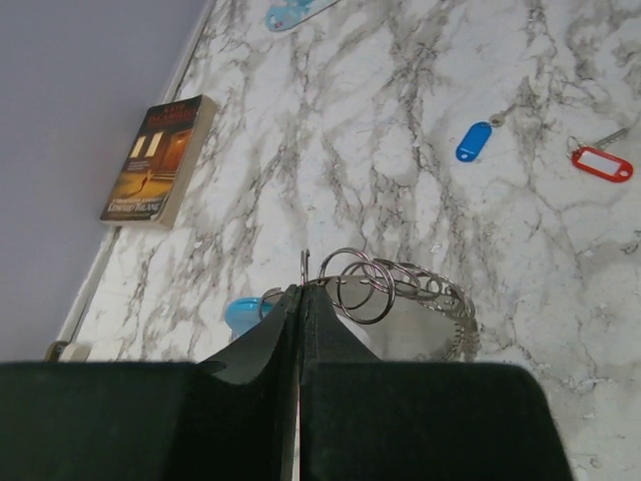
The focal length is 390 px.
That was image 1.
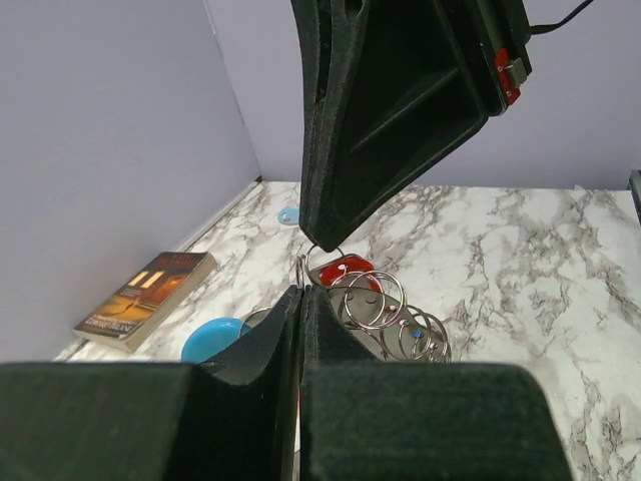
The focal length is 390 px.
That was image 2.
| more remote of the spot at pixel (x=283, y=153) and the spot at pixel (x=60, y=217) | The spot at pixel (x=283, y=153). |
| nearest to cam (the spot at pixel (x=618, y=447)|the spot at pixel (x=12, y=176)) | The spot at pixel (x=618, y=447). |
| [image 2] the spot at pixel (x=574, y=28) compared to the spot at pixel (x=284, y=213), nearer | The spot at pixel (x=574, y=28). |
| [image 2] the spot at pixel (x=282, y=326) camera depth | 10.1 centimeters. |
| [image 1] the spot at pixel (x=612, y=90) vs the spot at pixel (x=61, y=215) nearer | The spot at pixel (x=612, y=90). |
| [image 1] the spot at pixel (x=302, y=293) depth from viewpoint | 13.3 centimeters. |
